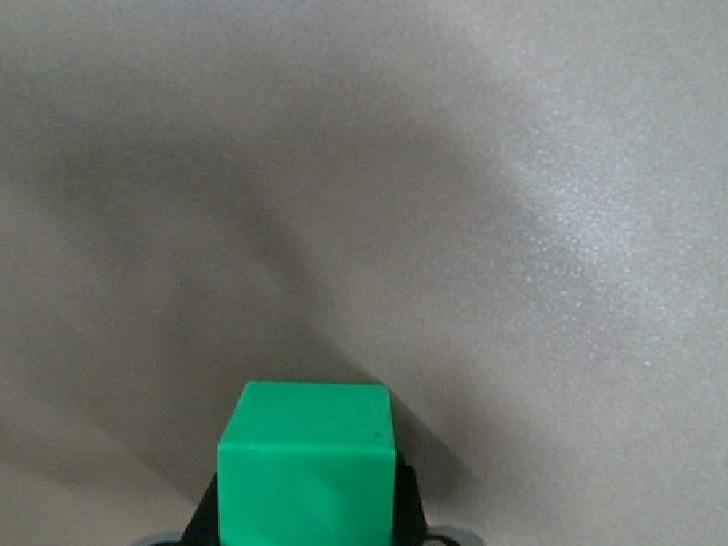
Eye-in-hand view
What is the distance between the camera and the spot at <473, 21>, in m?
Approximately 0.126 metres.
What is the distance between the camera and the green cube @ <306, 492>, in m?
Approximately 0.119 metres.
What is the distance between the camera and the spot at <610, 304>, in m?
Approximately 0.135 metres.
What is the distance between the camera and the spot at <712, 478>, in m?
Approximately 0.142 metres.
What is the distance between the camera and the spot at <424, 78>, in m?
Approximately 0.129 metres.
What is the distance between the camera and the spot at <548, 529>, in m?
Approximately 0.147 metres.
